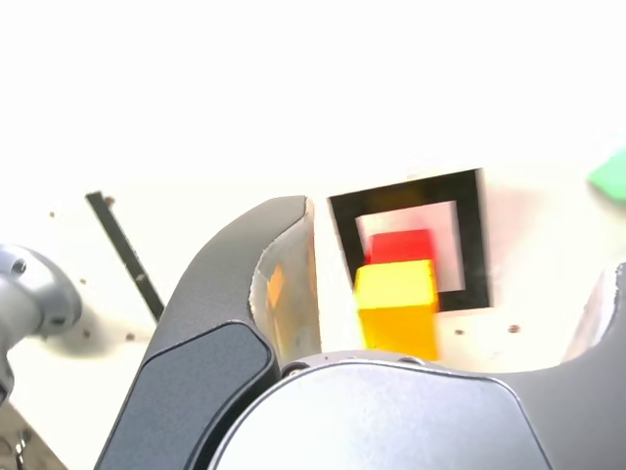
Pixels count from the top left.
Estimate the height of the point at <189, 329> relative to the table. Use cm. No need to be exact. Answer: about 19cm
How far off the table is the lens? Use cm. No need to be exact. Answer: about 24cm
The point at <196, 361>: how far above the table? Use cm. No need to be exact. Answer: about 20cm
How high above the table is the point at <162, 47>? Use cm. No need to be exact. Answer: about 0cm
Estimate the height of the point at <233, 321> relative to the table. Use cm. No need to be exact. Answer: about 19cm
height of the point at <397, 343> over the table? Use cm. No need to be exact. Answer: about 8cm
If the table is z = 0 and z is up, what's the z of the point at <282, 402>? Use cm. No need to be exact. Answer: about 20cm
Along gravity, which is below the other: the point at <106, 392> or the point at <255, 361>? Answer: the point at <106, 392>
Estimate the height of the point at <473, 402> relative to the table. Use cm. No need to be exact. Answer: about 20cm
